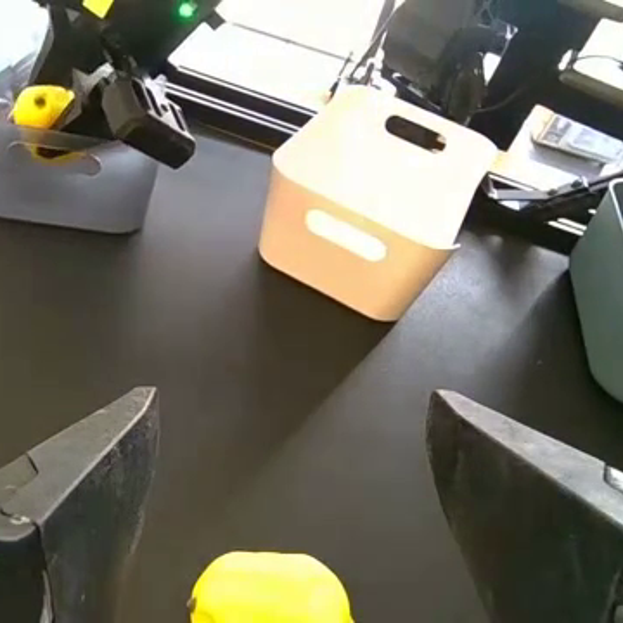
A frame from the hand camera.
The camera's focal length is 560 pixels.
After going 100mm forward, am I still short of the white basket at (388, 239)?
yes
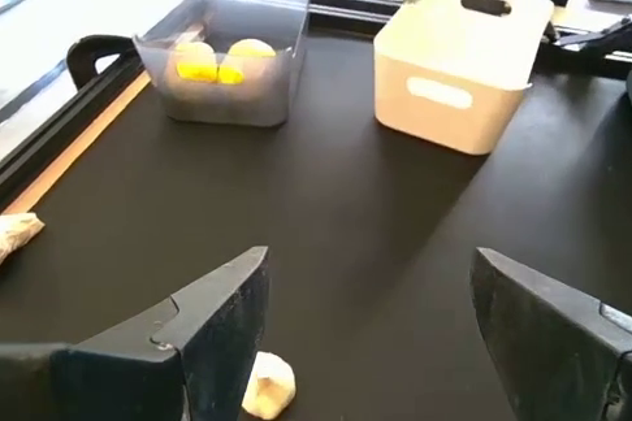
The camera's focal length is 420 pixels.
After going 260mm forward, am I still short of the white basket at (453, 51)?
yes
